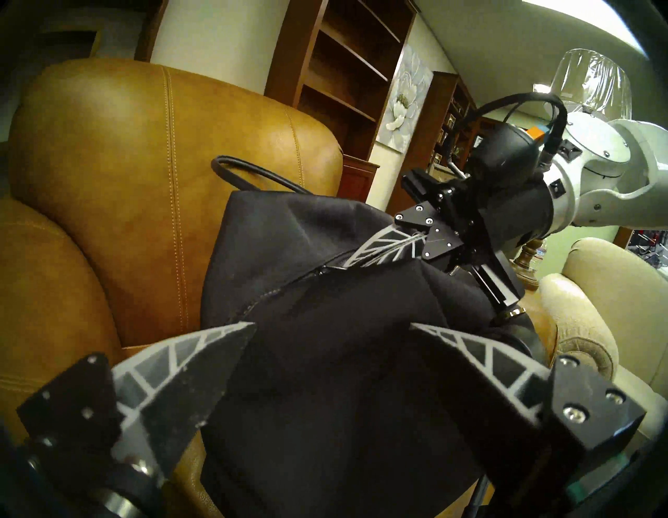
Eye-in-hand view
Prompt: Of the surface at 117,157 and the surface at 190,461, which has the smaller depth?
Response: the surface at 190,461

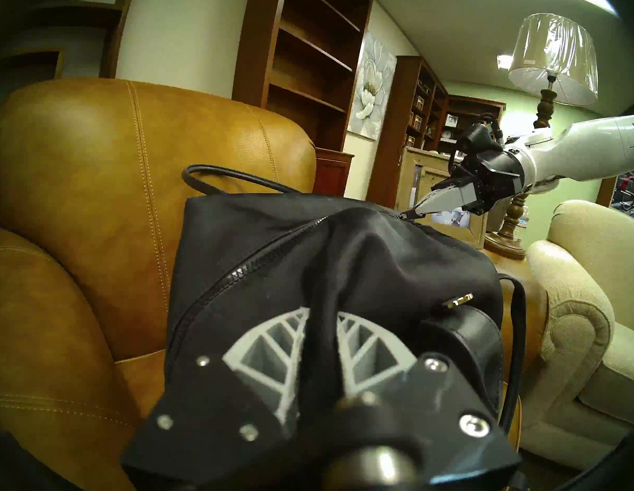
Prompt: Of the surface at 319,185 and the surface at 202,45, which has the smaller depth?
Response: the surface at 202,45

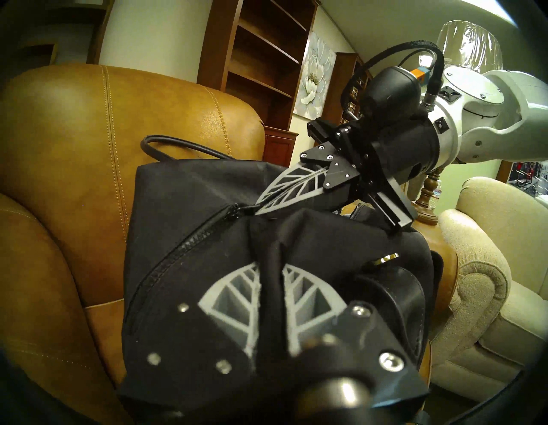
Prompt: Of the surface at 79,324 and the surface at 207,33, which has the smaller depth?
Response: the surface at 79,324

